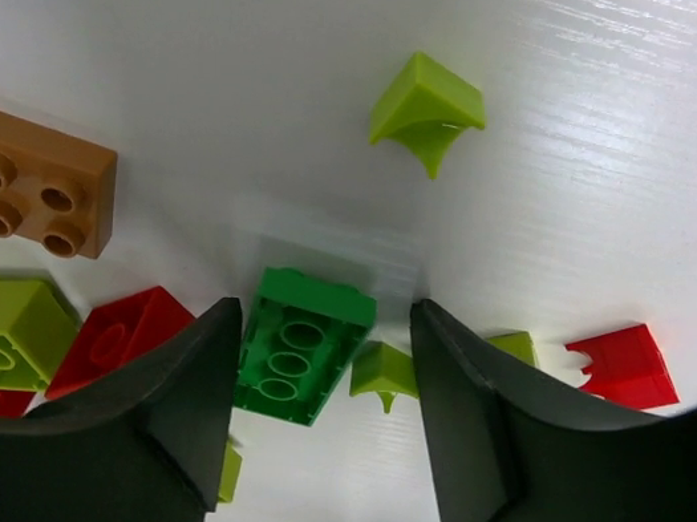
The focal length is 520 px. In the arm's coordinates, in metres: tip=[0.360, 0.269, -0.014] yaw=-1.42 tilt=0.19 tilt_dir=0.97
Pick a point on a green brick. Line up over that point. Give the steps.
Green brick: at (4, 334)
Going straight down, the gripper lands at: (325, 304)
Offset right in the picture ≈ -0.086 m
Offset up in the picture ≈ -0.001 m
Picture right, in the arm's axes = (cos(yaw), sin(yaw)) = (cos(-1.42), sin(-1.42)) = (0.150, -0.989)
Picture up, in the arm's axes = (-sin(yaw), cos(yaw)) = (0.989, 0.150)
Move = offset right × picture right + offset up × picture up = -0.086 × (0.150, -0.989) + (-0.001) × (0.989, 0.150) = (-0.014, 0.085) m
Target = tip + move = (0.360, 0.269) + (-0.014, 0.085) = (0.346, 0.354) m
Length of the move = √((-0.014)² + 0.085²) = 0.086 m
Lined up to begin with (within 0.02 m)? 0.086 ≥ 0.02, so no
